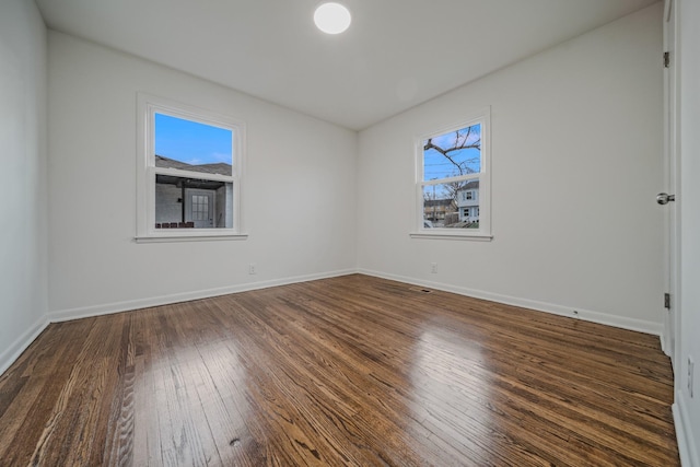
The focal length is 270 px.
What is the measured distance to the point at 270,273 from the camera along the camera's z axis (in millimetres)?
3799

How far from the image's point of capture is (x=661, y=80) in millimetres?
2086

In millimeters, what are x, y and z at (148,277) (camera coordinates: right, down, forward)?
(-2147, 466, 2846)

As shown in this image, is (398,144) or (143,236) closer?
(143,236)

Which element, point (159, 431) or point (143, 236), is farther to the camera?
point (143, 236)

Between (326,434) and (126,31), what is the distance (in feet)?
11.6

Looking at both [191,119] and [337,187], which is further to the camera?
[337,187]

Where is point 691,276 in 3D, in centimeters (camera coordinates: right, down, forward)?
(125, 16, 97)

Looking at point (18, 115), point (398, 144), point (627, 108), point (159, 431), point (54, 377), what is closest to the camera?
point (159, 431)

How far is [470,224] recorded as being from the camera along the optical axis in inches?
133

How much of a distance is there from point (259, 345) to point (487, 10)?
318 cm

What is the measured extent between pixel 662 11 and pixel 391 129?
2.83m

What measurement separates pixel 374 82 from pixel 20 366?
3877 mm

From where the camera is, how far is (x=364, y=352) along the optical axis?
1.81 m

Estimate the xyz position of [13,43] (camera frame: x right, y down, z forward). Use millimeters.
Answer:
(-2197, -1243, 1747)

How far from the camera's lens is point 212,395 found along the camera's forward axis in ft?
4.45

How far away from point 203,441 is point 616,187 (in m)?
3.34

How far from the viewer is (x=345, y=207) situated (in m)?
4.74

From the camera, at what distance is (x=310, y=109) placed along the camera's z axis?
4.02 metres

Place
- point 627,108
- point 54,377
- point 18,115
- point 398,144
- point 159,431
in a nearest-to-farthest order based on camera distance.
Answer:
point 159,431
point 54,377
point 18,115
point 627,108
point 398,144

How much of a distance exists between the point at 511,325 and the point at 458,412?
1.40 metres

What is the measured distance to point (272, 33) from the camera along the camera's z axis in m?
2.45

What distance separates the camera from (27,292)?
1981 mm
